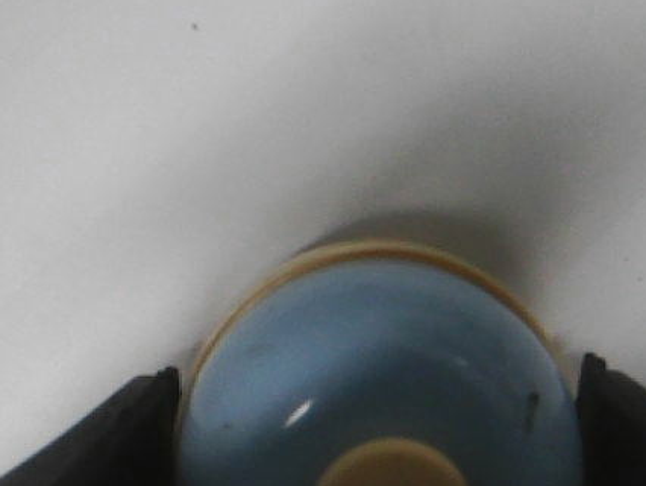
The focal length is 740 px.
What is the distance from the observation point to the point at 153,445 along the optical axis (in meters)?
0.105

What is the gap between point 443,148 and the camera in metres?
0.142

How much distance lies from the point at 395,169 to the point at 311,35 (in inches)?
1.20

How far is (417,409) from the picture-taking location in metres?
0.090

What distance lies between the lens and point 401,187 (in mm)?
142

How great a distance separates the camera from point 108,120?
145 mm

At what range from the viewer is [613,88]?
142 millimetres

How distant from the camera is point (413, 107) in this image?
0.470 feet

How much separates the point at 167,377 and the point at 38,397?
0.040 metres

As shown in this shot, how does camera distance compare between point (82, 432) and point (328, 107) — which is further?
point (328, 107)

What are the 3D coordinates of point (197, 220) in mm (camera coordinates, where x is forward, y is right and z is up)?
(143, -24, 4)

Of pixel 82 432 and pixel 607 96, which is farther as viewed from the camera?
pixel 607 96

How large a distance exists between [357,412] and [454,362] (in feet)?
0.044

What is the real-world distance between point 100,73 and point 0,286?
1.73 inches

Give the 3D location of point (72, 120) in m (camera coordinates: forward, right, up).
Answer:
(0.146, -0.047, 0.023)

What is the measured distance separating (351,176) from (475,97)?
0.094 ft

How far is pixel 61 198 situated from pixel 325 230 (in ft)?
0.163

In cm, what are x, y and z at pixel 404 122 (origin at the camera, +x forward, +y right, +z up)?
(14.3, 1.6, 2.3)

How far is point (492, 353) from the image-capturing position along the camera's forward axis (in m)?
0.094

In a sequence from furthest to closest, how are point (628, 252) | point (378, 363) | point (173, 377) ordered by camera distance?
point (628, 252)
point (173, 377)
point (378, 363)

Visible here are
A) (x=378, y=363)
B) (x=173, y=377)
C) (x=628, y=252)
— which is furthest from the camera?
(x=628, y=252)

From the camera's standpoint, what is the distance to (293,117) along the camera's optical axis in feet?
0.472

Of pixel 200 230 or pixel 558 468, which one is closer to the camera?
pixel 558 468
